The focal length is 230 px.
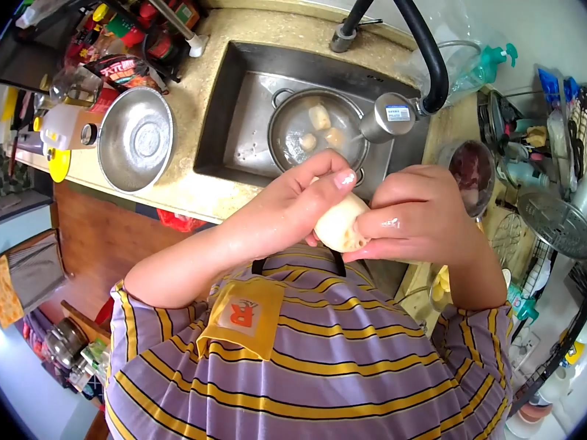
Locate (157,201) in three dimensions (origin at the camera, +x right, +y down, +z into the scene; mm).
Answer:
(-362, -44, 522)

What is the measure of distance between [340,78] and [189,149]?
0.464 metres

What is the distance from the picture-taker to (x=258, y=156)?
728 mm

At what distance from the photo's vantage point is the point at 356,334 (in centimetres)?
22.6

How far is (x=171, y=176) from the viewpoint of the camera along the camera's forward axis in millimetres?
509

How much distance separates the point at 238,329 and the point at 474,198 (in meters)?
0.628

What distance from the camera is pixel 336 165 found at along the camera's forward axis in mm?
205

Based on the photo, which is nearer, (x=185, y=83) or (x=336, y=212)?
(x=336, y=212)

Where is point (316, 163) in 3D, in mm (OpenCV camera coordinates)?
(21, -51, 201)

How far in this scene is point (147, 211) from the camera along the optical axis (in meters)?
1.677

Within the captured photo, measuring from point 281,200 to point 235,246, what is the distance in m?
0.056

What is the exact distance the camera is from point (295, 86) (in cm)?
65.9

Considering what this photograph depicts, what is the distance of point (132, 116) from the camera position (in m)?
0.428

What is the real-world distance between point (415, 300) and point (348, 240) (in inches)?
23.55

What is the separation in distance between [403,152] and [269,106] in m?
0.457

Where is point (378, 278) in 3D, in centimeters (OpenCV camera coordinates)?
(34.7, 24.4, 86.7)

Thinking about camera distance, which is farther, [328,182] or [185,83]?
[185,83]

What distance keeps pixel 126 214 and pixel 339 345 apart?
1993mm

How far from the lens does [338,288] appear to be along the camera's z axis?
0.296 metres

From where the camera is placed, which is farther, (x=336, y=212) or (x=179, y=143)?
(x=179, y=143)

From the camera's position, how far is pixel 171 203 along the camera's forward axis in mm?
527
